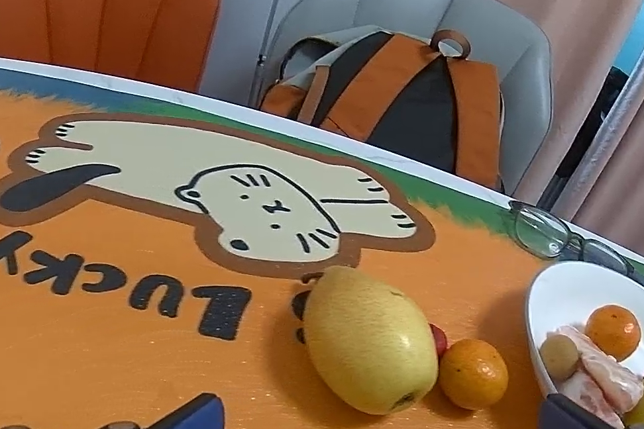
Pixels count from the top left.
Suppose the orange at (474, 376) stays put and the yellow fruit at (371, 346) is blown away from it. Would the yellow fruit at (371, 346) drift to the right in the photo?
no
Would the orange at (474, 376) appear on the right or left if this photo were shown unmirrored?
right
